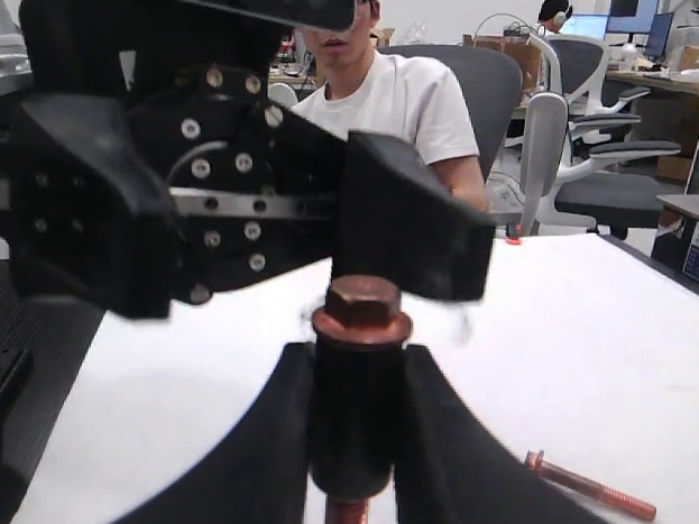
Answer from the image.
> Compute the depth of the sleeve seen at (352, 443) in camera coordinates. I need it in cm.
Around 11.1 centimeters.
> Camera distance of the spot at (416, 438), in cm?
Around 9.1 centimeters.
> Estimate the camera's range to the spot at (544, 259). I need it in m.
Around 0.637 meters.
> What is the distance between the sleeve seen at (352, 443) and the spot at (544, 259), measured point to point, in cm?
Around 57.4 centimeters.
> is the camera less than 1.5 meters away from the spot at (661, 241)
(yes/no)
Yes.
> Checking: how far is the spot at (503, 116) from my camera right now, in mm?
Around 1075 millimeters.
